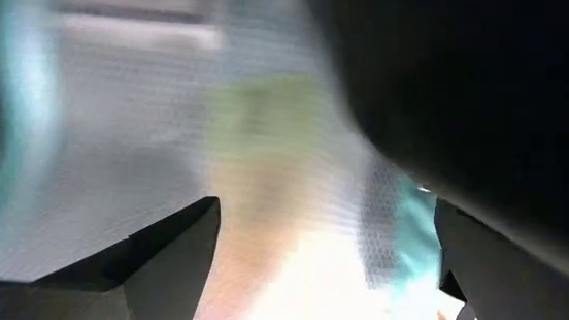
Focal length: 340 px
How far apart are point (x=113, y=185) and point (x=39, y=203) in real space, point to point? Report lengths in cm. Roughly is fine. Don't use digits.
Answer: three centimetres
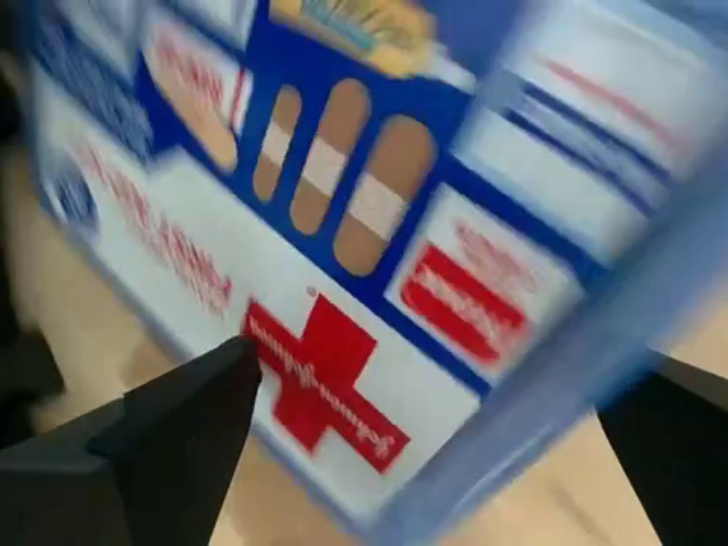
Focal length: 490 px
How far apart are point (x=96, y=332) and point (x=55, y=278) in real space, point to point? Report lengths in cm. Roughly is fine. Don't use digits.
Answer: three centimetres
